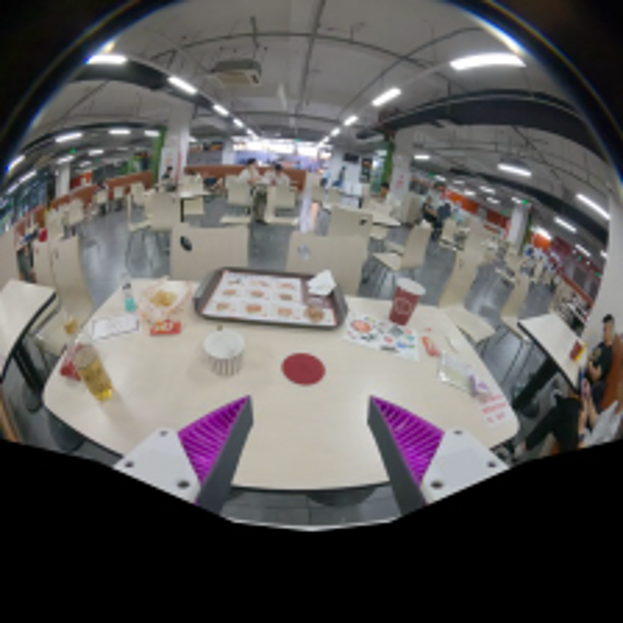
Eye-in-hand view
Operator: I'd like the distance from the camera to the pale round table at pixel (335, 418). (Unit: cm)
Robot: approx. 41 cm
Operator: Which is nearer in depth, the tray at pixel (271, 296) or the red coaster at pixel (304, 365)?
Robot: the red coaster
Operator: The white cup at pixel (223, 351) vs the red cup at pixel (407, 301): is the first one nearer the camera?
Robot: yes
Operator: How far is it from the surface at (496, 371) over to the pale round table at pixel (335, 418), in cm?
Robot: approx. 222 cm
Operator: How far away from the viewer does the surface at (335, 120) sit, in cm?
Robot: approx. 579 cm
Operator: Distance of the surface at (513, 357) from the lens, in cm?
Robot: approx. 198 cm
